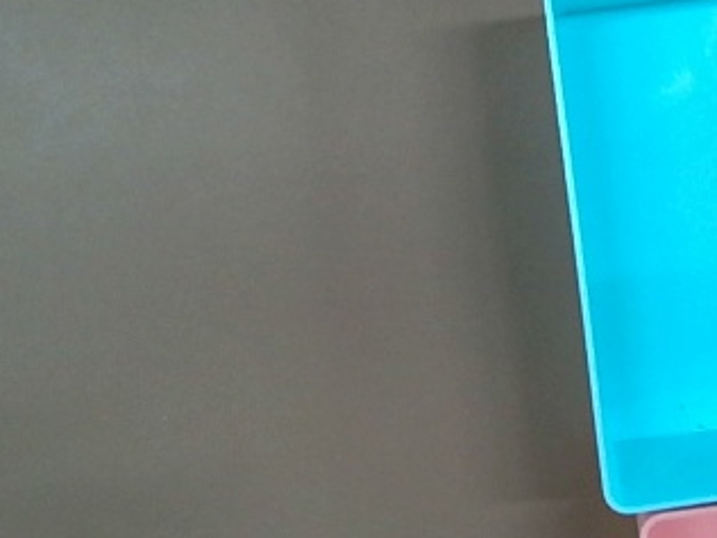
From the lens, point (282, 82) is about 599 mm away.
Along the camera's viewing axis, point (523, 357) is 596 mm out.
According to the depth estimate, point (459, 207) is 590 mm from the camera.
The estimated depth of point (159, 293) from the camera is 631 mm.
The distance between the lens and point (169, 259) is 627 mm.
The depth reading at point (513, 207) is 584 mm.
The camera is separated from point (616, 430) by 589 mm.
